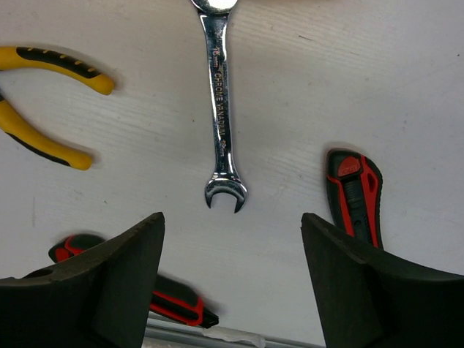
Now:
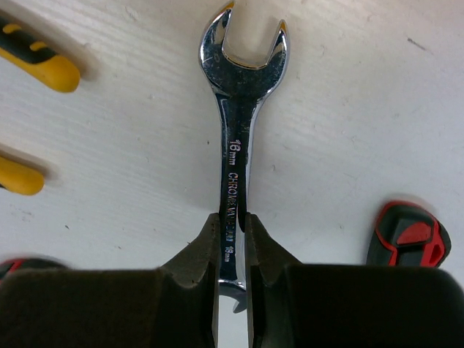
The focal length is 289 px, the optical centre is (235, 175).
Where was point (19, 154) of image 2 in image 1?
[76, 146]
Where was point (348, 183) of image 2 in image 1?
[293, 138]
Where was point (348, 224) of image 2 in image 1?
[304, 173]
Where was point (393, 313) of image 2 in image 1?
on the gripper
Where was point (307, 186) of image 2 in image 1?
[266, 145]
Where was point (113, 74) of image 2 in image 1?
[132, 83]
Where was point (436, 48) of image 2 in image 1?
[317, 39]
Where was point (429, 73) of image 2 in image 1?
[320, 54]
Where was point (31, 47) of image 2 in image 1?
[88, 70]
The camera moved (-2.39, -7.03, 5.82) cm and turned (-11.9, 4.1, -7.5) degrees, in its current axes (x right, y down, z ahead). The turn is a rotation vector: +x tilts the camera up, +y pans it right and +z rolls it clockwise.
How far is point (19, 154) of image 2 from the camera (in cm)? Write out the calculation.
Match in image 1: (76, 146)
Lens distortion: small
With the camera's turn undone = (76, 146) rotated by (11.9, -4.1, 7.5) degrees = (48, 56)
Parallax in y = 56 - 154 = -98 px
Pixels from centre = 56 - 175 = -119 px
Depth = (focal length · move down - pixels from centre · move ahead) / parallax = (289 · (-7.03) - (-119) · 5.82) / (-98) = (-2031.67 - (-692.58)) / (-98) = -1339.09 / (-98) = 13.7 cm
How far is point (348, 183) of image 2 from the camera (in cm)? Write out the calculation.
Match in image 1: (293, 138)
Lens distortion: small
With the camera's turn undone = (293, 138) rotated by (11.9, -4.1, 7.5) degrees = (282, 82)
Parallax in y = 82 - 183 = -101 px
Pixels from centre = 82 - 175 = -93 px
Depth = (focal length · move down - pixels from centre · move ahead) / parallax = (289 · (-7.03) - (-93) · 5.82) / (-101) = (-2031.67 - (-541.26)) / (-101) = -1490.41 / (-101) = 14.8 cm
